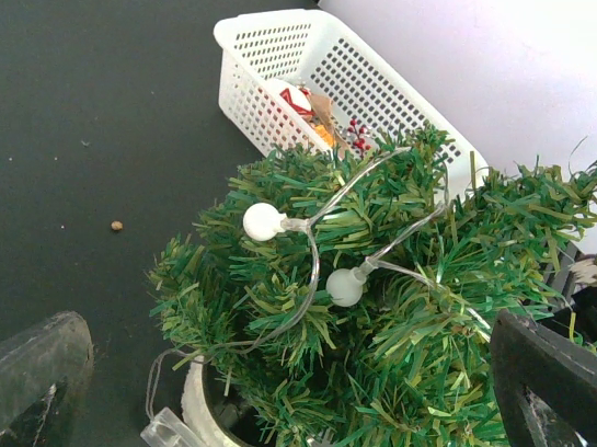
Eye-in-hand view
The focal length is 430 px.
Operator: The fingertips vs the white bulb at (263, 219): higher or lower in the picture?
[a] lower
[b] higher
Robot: [a]
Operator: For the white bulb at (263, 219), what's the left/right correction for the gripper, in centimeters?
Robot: Left 1.3 cm
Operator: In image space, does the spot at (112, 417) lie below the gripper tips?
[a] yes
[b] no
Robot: [a]
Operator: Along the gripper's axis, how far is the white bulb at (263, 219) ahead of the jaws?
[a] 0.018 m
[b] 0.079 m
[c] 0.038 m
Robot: [b]
